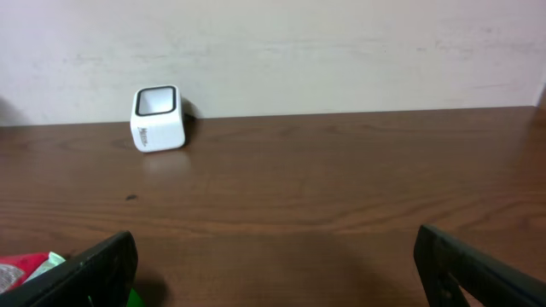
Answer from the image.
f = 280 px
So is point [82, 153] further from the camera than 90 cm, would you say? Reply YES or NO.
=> NO
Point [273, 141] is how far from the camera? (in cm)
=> 50.5 cm
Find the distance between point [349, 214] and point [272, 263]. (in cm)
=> 11.4 cm
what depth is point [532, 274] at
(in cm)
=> 25.4 cm
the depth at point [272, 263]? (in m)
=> 0.280 m
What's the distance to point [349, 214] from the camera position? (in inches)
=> 13.1 in
